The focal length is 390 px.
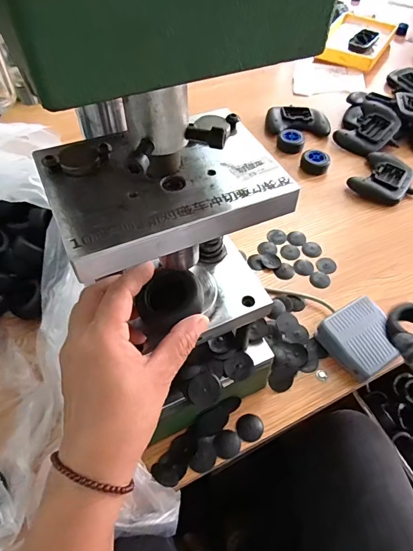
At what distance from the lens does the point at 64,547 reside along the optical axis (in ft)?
0.700

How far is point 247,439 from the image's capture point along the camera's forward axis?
16.63 inches

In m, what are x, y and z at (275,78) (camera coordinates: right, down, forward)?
(0.175, -0.499, 0.990)

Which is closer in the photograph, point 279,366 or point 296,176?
point 279,366

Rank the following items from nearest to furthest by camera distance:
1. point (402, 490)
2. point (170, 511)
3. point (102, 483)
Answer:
point (102, 483) → point (170, 511) → point (402, 490)

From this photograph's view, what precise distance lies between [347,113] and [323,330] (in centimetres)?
57.7

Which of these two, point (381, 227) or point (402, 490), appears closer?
point (402, 490)

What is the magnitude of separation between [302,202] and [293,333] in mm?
275

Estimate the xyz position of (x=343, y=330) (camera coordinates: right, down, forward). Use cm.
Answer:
(16.9, 6.8, 47.5)

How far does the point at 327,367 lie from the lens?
0.484 meters

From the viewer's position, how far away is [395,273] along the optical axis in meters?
0.605

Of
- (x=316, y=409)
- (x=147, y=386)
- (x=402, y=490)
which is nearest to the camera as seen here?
(x=147, y=386)

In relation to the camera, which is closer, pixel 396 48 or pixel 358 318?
pixel 358 318

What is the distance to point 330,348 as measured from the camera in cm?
48.3

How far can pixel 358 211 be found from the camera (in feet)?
2.214

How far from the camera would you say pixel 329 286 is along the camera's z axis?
1.848 feet

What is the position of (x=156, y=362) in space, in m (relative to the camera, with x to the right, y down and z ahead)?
(-0.032, 0.056, 0.257)

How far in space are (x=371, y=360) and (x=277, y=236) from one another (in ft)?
0.804

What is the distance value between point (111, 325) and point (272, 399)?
26.3cm

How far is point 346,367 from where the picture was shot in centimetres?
47.0

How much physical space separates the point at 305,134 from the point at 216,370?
60.5cm

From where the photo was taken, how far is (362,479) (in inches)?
19.96

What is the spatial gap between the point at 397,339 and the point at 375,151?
20.09 inches
